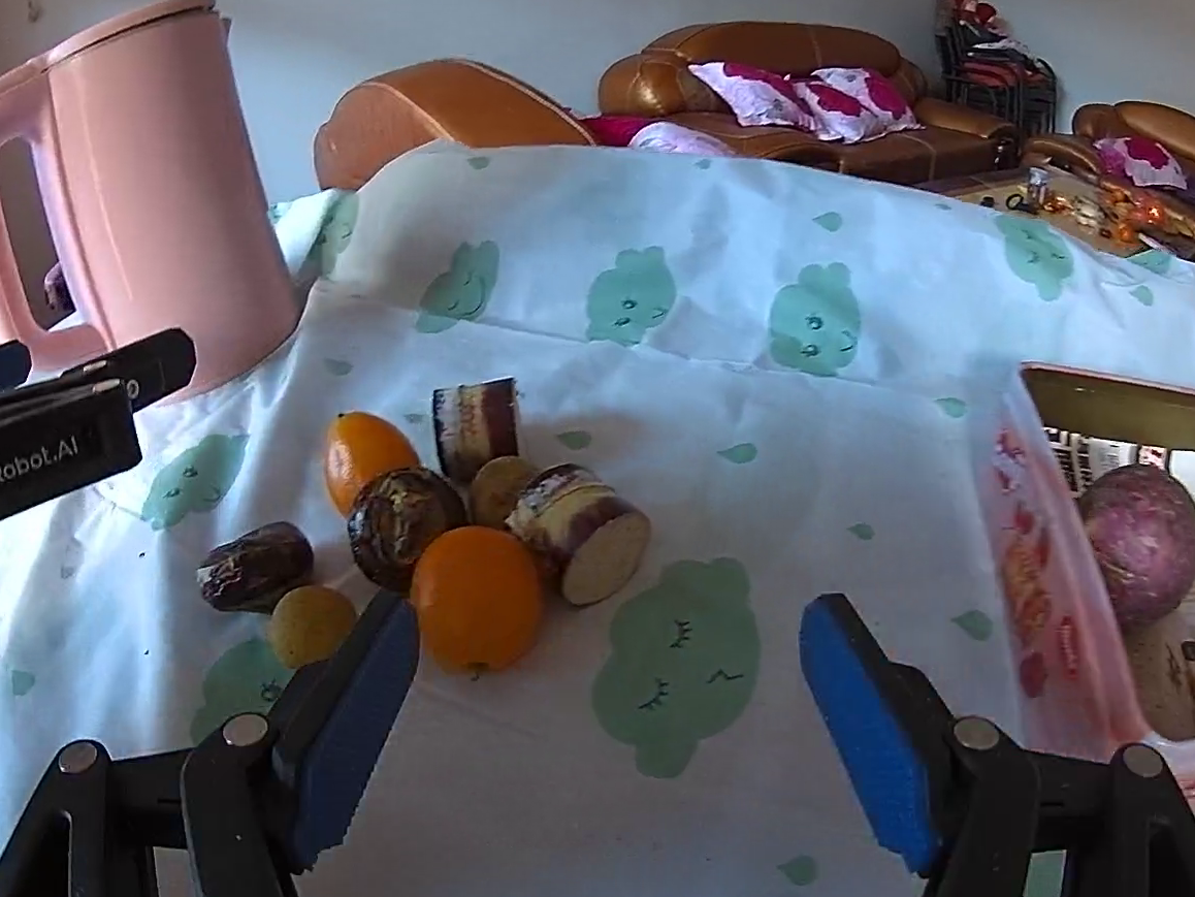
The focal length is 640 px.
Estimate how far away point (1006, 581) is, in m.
0.166
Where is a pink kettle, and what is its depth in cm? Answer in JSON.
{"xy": [125, 117], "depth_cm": 21.2}
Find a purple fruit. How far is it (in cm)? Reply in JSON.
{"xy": [1140, 517], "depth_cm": 12.9}
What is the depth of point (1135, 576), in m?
0.129
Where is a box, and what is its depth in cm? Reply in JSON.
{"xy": [1083, 708], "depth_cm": 10.5}
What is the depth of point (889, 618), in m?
0.168
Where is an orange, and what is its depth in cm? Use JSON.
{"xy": [475, 591], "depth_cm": 15.4}
